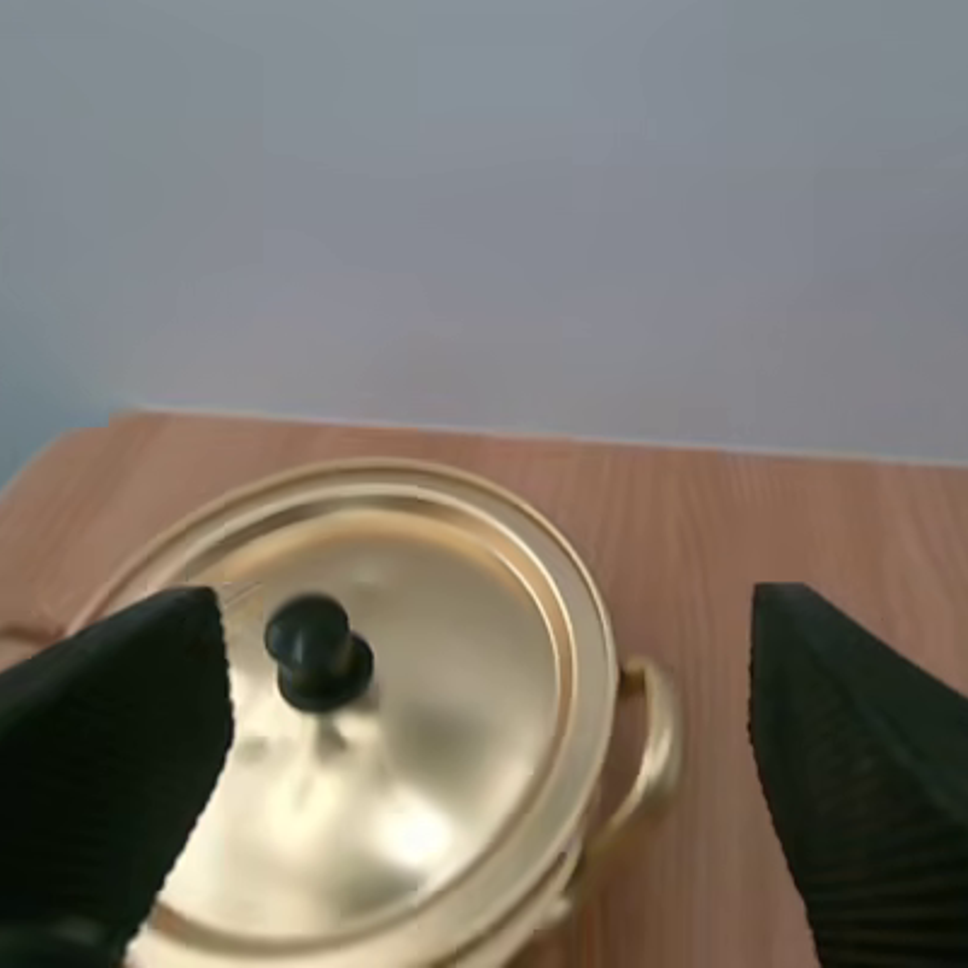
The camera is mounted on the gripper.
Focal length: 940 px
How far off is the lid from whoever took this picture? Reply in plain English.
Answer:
The lid sits about 0.251m away.
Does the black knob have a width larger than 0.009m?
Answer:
Yes.
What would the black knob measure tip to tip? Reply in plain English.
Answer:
It's 0.033m long.
